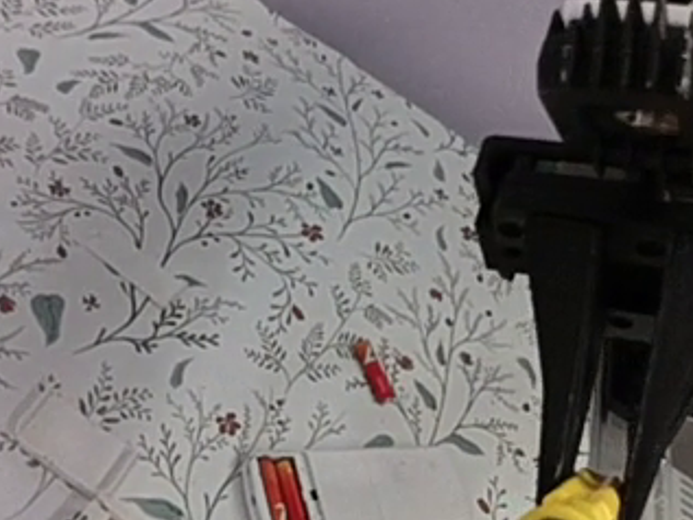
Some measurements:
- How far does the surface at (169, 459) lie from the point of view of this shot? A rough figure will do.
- Its depth is about 36 cm.
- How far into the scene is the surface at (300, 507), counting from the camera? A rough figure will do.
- About 36 cm from the camera.
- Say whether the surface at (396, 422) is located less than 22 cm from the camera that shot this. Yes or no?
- no
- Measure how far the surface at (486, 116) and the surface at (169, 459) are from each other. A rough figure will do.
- About 55 cm.
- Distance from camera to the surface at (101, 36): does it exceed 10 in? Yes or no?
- yes
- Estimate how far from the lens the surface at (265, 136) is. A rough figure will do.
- It's roughly 58 cm from the lens.
